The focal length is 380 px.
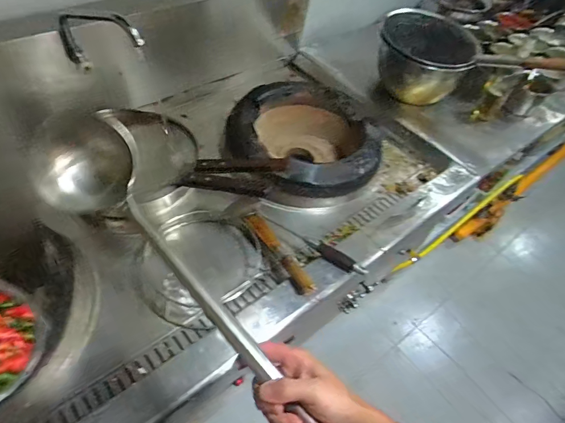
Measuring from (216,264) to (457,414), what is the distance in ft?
3.41

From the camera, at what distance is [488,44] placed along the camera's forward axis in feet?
3.80

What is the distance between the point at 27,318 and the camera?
1.366 ft

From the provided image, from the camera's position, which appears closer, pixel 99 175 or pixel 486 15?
pixel 99 175

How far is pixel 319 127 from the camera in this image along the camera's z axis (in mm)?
1084

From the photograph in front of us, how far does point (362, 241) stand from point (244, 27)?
0.85 meters

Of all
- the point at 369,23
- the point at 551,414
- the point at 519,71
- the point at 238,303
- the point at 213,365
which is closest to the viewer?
the point at 213,365

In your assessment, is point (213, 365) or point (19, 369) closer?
point (19, 369)

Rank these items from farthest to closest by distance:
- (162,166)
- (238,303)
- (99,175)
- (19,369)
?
(162,166), (238,303), (99,175), (19,369)

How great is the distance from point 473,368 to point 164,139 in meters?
1.25

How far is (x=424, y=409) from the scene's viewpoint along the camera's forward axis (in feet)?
4.30

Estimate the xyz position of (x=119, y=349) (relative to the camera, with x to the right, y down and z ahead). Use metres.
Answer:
(-0.297, 0.252, 0.674)

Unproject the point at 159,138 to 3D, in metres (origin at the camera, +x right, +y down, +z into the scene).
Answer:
(-0.281, -0.166, 0.860)

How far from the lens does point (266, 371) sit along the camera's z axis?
38.4 cm

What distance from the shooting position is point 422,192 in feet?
3.06

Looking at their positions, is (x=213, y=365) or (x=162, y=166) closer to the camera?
(x=213, y=365)

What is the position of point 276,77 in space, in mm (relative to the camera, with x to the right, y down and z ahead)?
(-21, -457, 1300)

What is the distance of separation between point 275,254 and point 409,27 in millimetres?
754

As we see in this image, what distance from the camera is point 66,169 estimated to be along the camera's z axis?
0.45 m

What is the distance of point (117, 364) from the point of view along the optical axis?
656 millimetres

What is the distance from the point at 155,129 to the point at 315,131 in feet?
1.49

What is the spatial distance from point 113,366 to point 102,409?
71 mm

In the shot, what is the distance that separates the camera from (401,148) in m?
1.04
